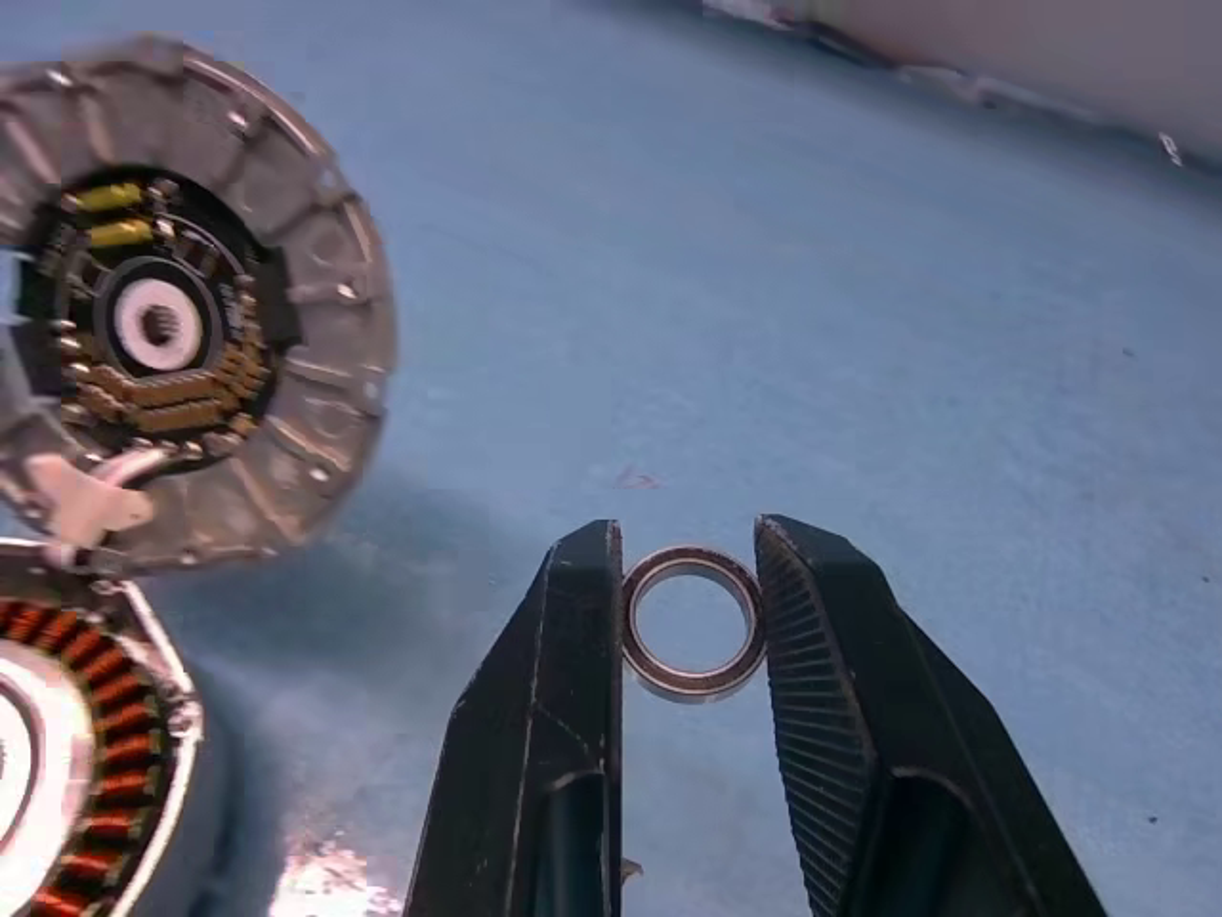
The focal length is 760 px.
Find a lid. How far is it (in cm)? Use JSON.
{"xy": [201, 342], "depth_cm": 14.1}
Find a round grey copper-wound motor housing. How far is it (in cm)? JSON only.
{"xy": [142, 106], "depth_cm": 12.7}
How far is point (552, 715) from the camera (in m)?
0.066
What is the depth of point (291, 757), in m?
0.173
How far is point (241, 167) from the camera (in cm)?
12.9
